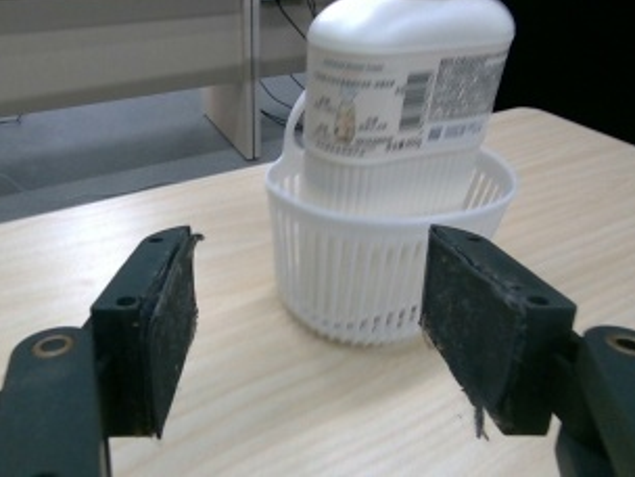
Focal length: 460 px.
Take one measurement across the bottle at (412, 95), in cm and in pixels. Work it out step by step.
True size ≈ 9.0 cm
Edge pixels: (307, 80), (491, 107)
Apparent size = √((491 - 307)² + (107 - 80)²) = 186 px
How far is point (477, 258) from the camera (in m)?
0.09
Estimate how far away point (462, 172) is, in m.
0.23
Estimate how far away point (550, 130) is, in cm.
54.2
